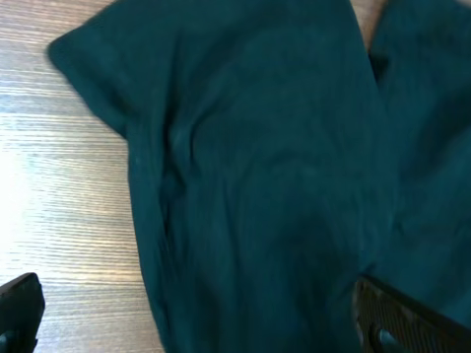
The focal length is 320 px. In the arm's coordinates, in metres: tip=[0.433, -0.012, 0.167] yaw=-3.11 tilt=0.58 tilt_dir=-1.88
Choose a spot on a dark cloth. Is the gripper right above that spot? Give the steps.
Dark cloth: at (322, 156)
Spot straight below the gripper: (152, 234)
Offset right in the picture ≈ 0.158 m
Offset up in the picture ≈ 0.072 m
Picture right, in the arm's axes = (cos(yaw), sin(yaw)) = (cos(-3.11), sin(-3.11)) = (-1.000, -0.032)
Picture up, in the arm's axes = (-sin(yaw), cos(yaw)) = (0.032, -1.000)
Move = offset right × picture right + offset up × picture up = 0.158 × (-1.000, -0.032) + 0.072 × (0.032, -1.000) = (-0.156, -0.077) m
Target = tip + move = (0.433, -0.012) + (-0.156, -0.077) = (0.277, -0.089) m
Length of the move = √((-0.156)² + (-0.077)²) = 0.174 m
Lined up (within 0.02 m)? 0.174 ≥ 0.02, so no
